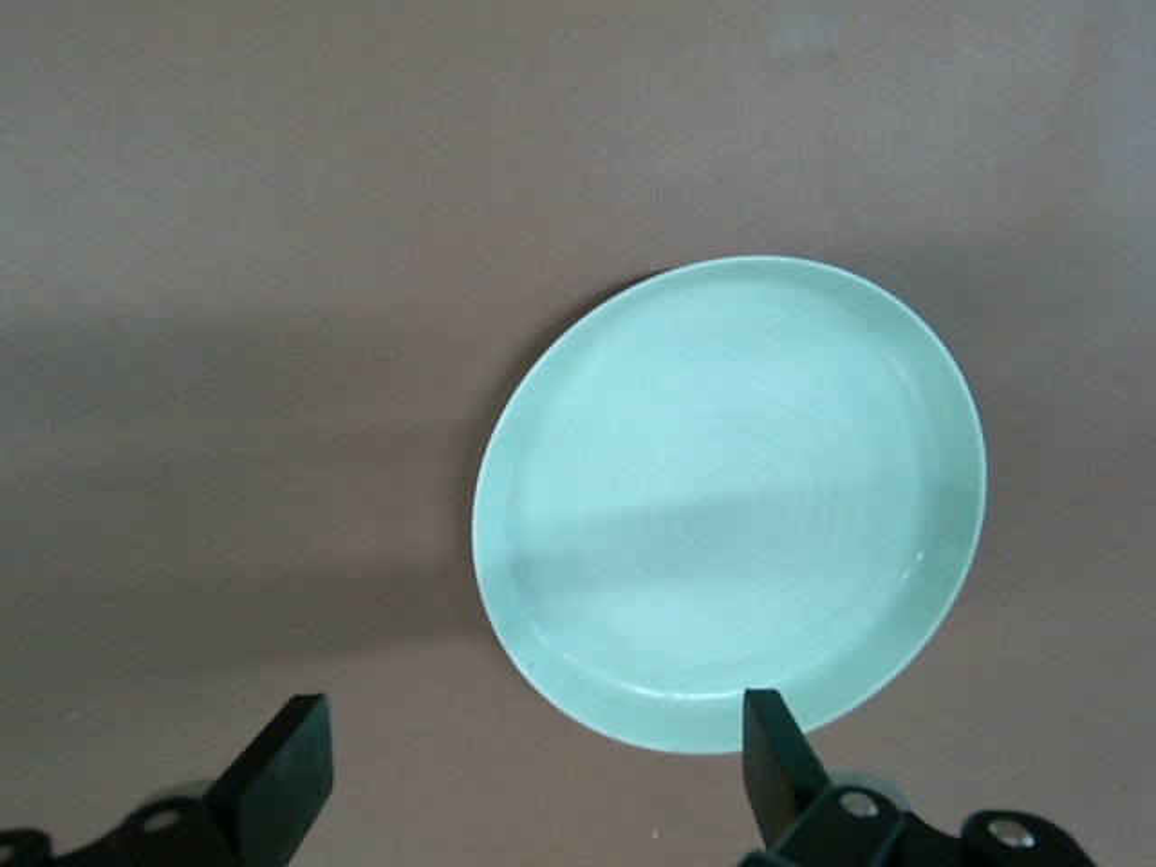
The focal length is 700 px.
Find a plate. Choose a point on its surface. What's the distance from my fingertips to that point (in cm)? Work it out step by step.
Where the fingertips would meet: at (539, 706), depth ≈ 16.4 cm
Plate: at (728, 501), depth ≈ 25.8 cm
Ahead = object depth - fingertip depth = 25.8 - 16.4 = 9.4 cm
Right of the fingertips ≈ 6.4 cm
Down from the fingertips ≈ -4.0 cm
Distance = √(ahead² + right² + down²) = √(9.4² + 6.4² + (-4.0)²) = 12.1 cm
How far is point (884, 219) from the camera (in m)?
0.239
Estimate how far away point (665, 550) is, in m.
0.260
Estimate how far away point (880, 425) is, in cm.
25.6
